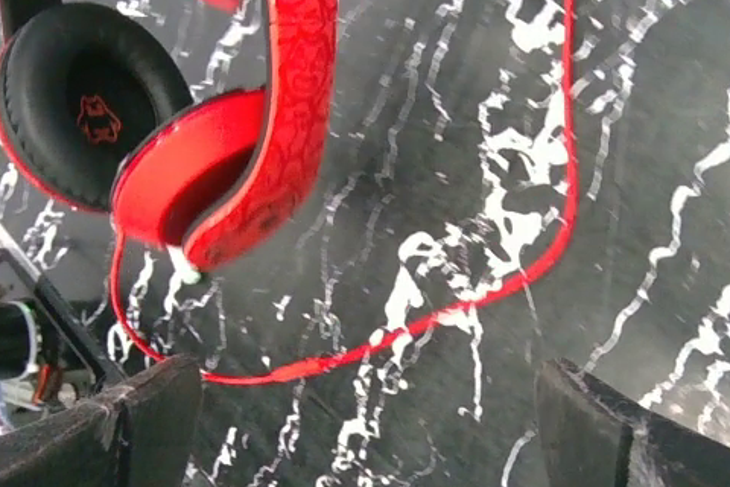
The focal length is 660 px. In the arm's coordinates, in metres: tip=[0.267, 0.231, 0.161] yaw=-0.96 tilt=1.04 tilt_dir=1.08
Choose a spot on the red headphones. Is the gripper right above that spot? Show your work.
Red headphones: at (196, 171)
Where the gripper would land: (599, 334)
Gap right in the picture ≈ -0.100 m
Gap up in the picture ≈ 0.061 m
Picture right, in the arm's axes = (cos(yaw), sin(yaw)) = (cos(-0.96), sin(-0.96)) = (0.574, -0.819)
Picture up, in the arm's axes = (-sin(yaw), cos(yaw)) = (0.819, 0.574)
Move = gap right × picture right + gap up × picture up = -0.100 × (0.574, -0.819) + 0.061 × (0.819, 0.574) = (-0.007, 0.117) m
Goal = tip + move = (0.267, 0.231) + (-0.007, 0.117) = (0.260, 0.348) m
Distance to move = √((-0.007)² + 0.117²) = 0.117 m
Lined up (within 0.02 m)? 0.117 ≥ 0.02, so no
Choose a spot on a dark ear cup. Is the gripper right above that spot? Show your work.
Dark ear cup: at (90, 85)
Where the gripper would land: (599, 334)
Gap right in the picture ≈ -0.172 m
Gap up in the picture ≈ 0.106 m
Picture right, in the arm's axes = (cos(yaw), sin(yaw)) = (cos(-0.96), sin(-0.96)) = (0.574, -0.819)
Picture up, in the arm's axes = (-sin(yaw), cos(yaw)) = (0.819, 0.574)
Move = gap right × picture right + gap up × picture up = -0.172 × (0.574, -0.819) + 0.106 × (0.819, 0.574) = (-0.012, 0.202) m
Goal = tip + move = (0.267, 0.231) + (-0.012, 0.202) = (0.255, 0.433) m
Distance to move = √((-0.012)² + 0.202²) = 0.202 m
Lined up (within 0.02 m)? 0.202 ≥ 0.02, so no
